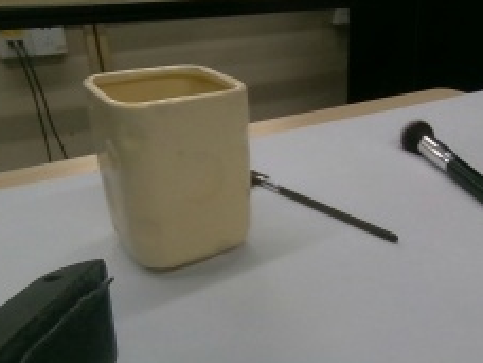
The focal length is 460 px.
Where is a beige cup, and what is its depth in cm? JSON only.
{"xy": [168, 113], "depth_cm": 24.0}
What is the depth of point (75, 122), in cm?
139.6
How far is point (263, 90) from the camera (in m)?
1.747
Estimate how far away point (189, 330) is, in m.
0.250
